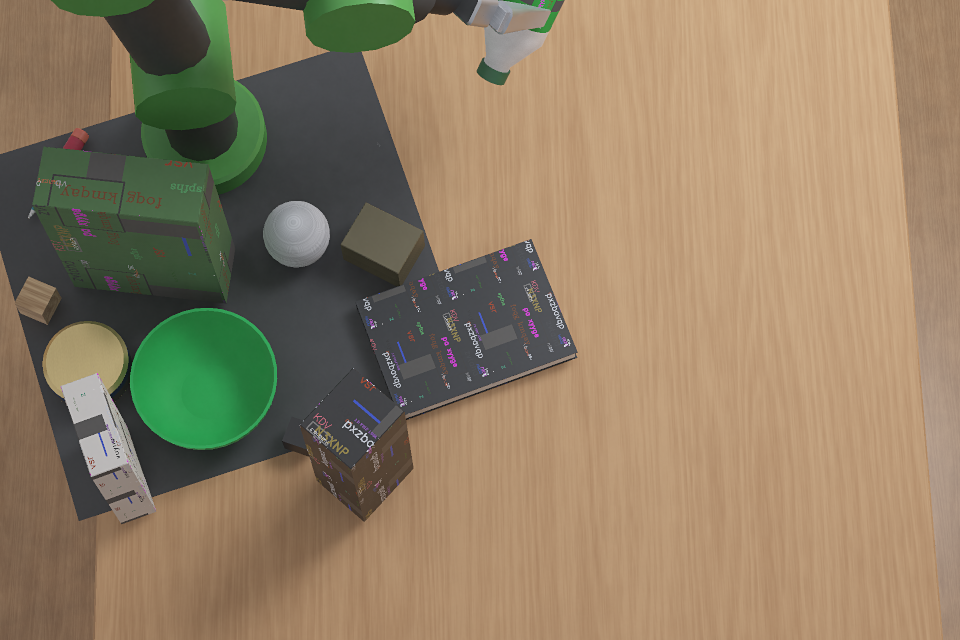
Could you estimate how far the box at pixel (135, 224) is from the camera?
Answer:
2.24 meters
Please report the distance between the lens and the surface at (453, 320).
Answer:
2.40 meters
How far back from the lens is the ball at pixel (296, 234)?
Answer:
2.39 meters
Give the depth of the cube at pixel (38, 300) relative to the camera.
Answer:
2.40 meters
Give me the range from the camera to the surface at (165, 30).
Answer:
2.17 meters
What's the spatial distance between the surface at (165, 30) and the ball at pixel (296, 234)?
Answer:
0.30 meters
